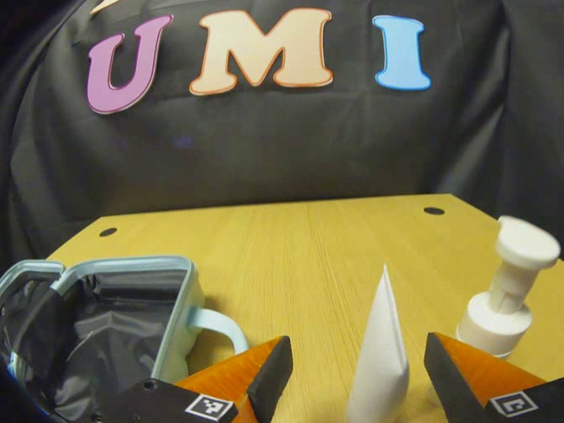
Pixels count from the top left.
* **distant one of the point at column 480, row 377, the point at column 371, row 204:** the point at column 371, row 204
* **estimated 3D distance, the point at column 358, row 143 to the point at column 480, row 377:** 65 cm
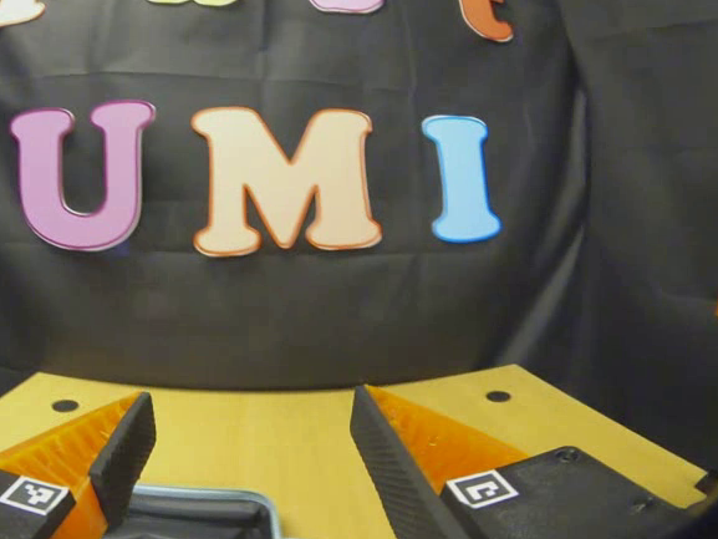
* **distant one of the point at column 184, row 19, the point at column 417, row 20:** the point at column 417, row 20
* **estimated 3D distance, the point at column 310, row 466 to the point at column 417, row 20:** 96 cm
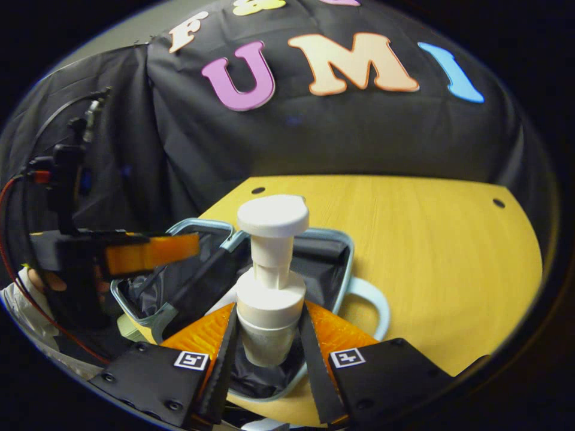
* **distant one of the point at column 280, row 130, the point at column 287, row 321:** the point at column 280, row 130
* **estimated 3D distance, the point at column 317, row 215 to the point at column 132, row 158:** 86 cm
